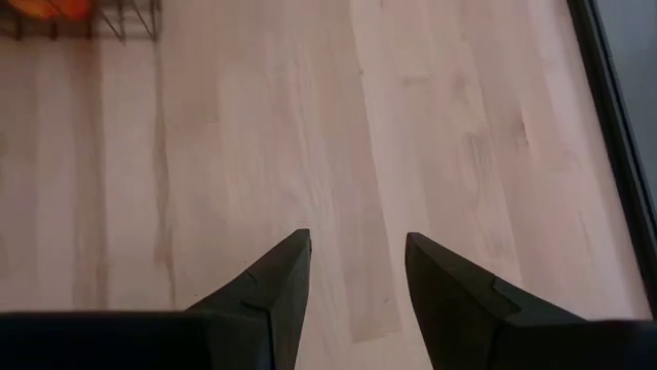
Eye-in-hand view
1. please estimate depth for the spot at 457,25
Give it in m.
0.382 metres.
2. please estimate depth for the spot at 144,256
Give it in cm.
26.5 centimetres.
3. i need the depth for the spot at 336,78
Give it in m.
0.333 metres.
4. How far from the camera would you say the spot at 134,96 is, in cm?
28.6 centimetres.
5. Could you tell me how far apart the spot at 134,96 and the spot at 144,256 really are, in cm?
13.8 centimetres.
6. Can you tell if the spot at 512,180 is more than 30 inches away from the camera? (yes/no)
No.
